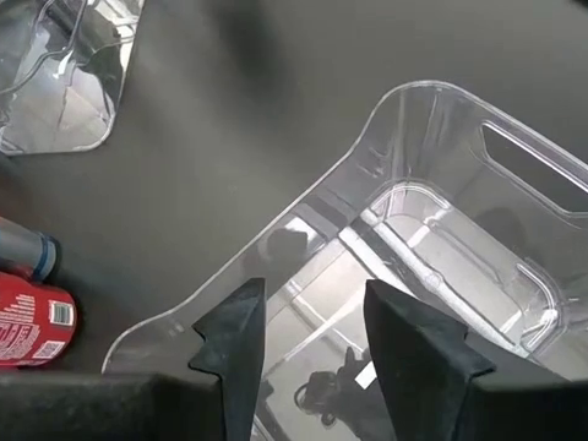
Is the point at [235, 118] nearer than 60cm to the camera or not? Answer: Yes
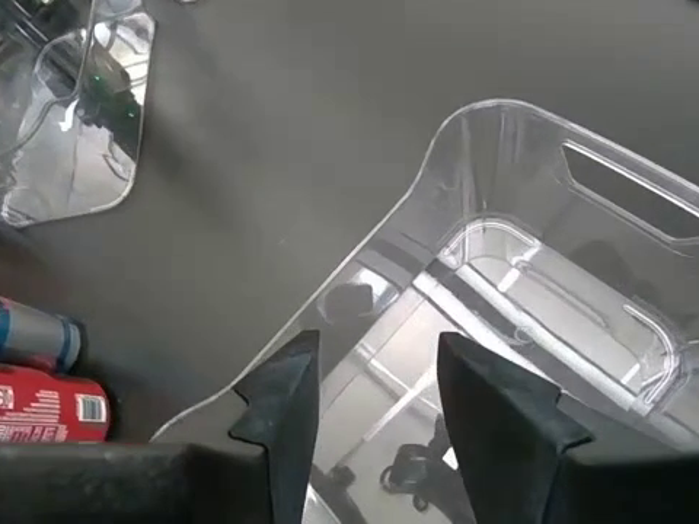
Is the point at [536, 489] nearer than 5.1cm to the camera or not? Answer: No
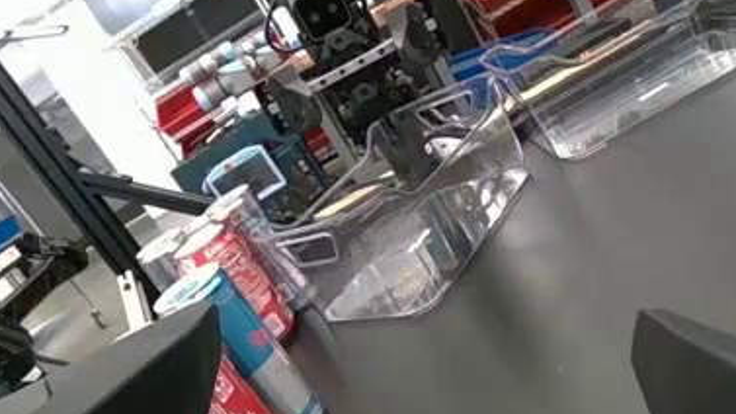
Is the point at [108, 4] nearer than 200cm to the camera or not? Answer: No
